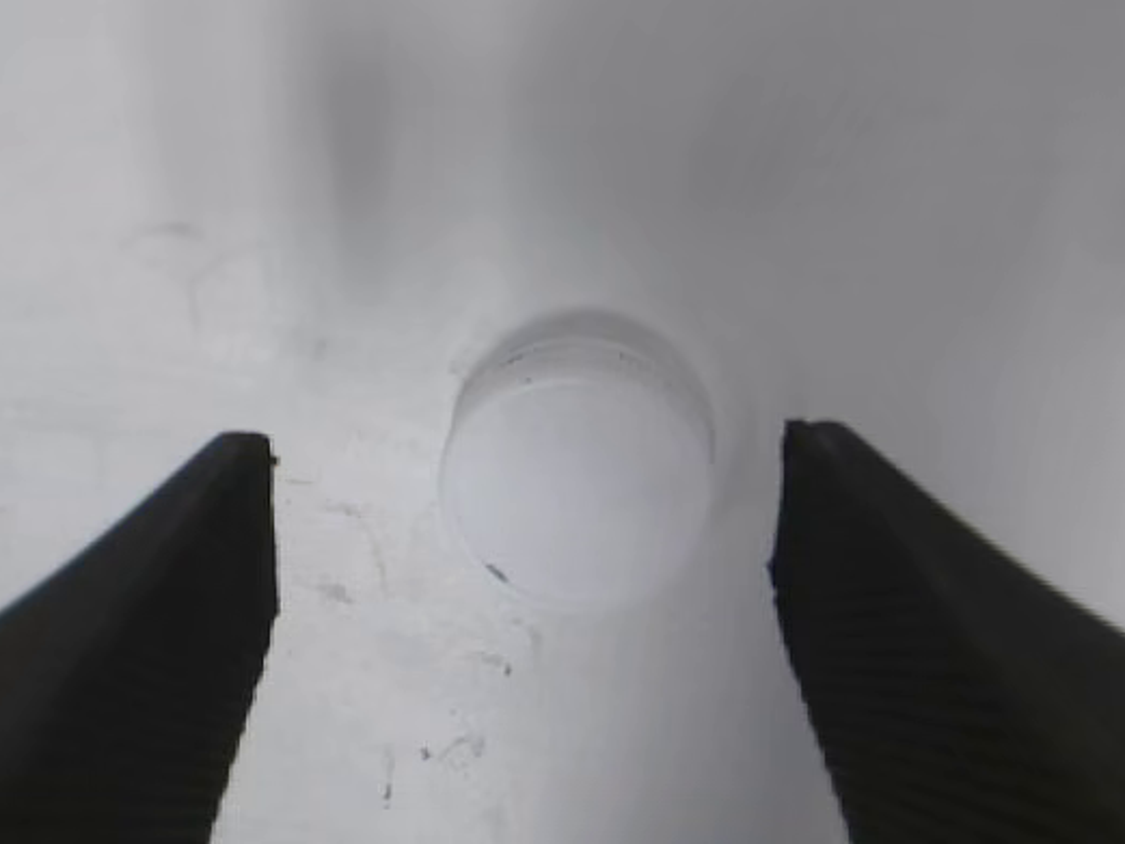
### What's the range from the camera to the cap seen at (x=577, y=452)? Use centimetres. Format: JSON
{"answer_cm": 15.6}

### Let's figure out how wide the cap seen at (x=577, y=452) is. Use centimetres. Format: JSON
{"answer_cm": 3.9}

